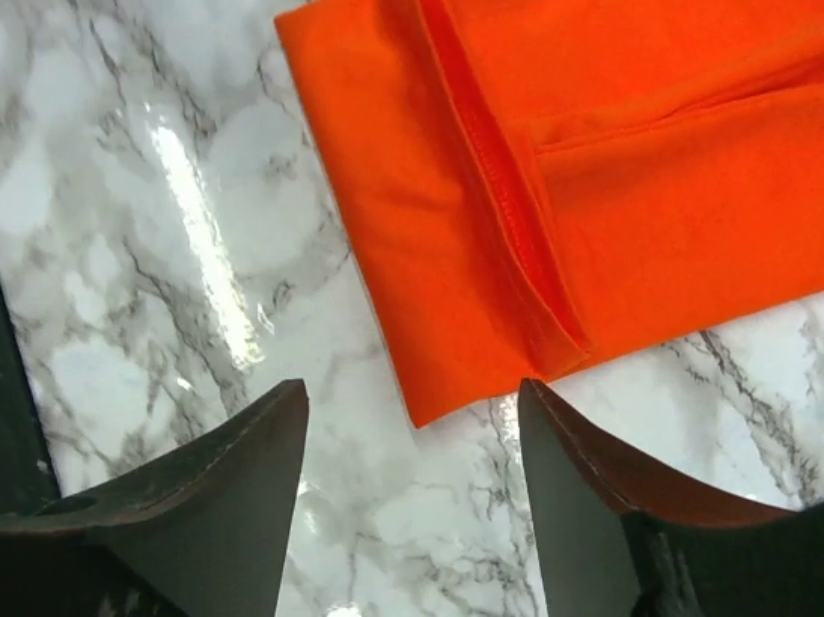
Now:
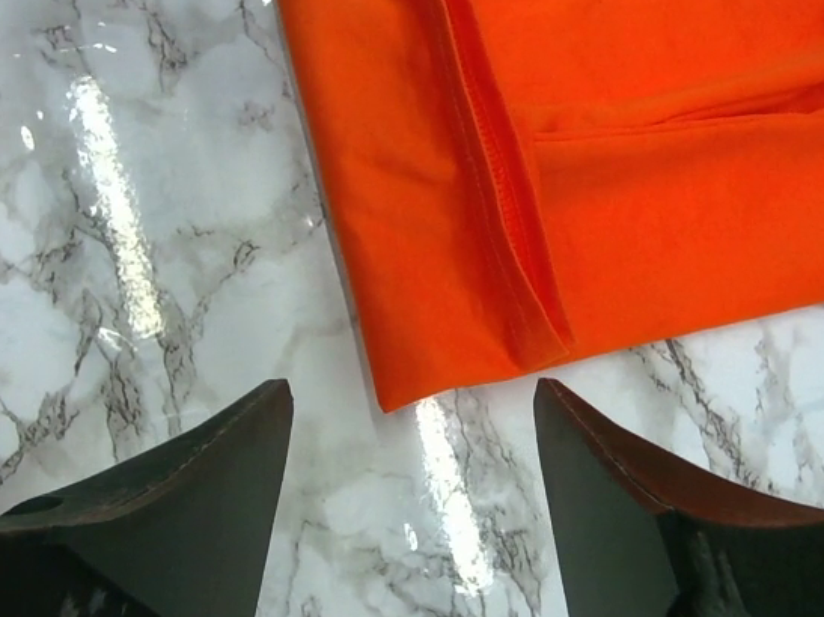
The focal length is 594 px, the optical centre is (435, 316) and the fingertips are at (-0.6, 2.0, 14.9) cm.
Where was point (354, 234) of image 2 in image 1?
[374, 265]
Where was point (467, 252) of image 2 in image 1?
[480, 269]
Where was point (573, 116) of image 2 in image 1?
[576, 123]
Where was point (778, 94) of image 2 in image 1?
[795, 66]
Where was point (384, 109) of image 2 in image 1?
[391, 145]
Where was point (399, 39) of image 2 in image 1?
[398, 78]
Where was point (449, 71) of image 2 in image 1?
[443, 101]
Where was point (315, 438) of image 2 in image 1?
[360, 456]
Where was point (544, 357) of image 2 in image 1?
[565, 362]
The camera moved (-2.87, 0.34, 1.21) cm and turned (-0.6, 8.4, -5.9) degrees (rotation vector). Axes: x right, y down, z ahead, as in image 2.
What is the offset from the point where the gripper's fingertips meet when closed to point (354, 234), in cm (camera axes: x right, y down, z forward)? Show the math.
Match in image 1: (374, 265)
Lens distortion: small
Corrected for the turn = (374, 265) rotated by (0.6, -8.4, 5.9) degrees = (290, 247)
Disparity in x = 290 - 354 = -64 px
Pixels from centre = 290 - 435 = -145 px
Depth = (focal length * move right - pixels from centre * move ahead) / disparity = (594 * (-2.87) - (-145) * 1.21) / (-64) = (-1704.78 - (-175.45)) / (-64) = -1529.33 / (-64) = 23.9 cm
Right of the camera = (x - centre x) * depth / focal length = (354 - 435) * 23.9 / 594 = -3.3 cm
Down from the camera = (y - centre y) * depth / focal length = (234 - 316) * 23.9 / 594 = -3.3 cm
Offset = (right, down, depth) - fingertips = (-3.3, -3.3, 23.9) - (-0.6, 2.0, 14.9) = (-2.7, -5.3, 9.0) cm
Between the fingers? no
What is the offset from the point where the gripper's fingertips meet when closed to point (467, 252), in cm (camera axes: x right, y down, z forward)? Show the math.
Match in image 1: (480, 269)
Lens distortion: small
Corrected for the turn = (480, 269) rotated by (0.6, -8.4, 5.9) degrees = (398, 263)
Disparity in x = 398 - 467 = -69 px
Pixels from centre = 398 - 435 = -37 px
Depth = (focal length * move right - pixels from centre * move ahead) / disparity = (594 * (-2.87) - (-37) * 1.21) / (-69) = (-1704.78 - (-44.77)) / (-69) = -1660.01 / (-69) = 24.1 cm
Right of the camera = (x - centre x) * depth / focal length = (467 - 435) * 24.1 / 594 = 1.3 cm
Down from the camera = (y - centre y) * depth / focal length = (252 - 316) * 24.1 / 594 = -2.6 cm
Offset = (right, down, depth) - fingertips = (1.3, -2.6, 24.1) - (-0.6, 2.0, 14.9) = (1.9, -4.6, 9.2) cm
Between the fingers? no
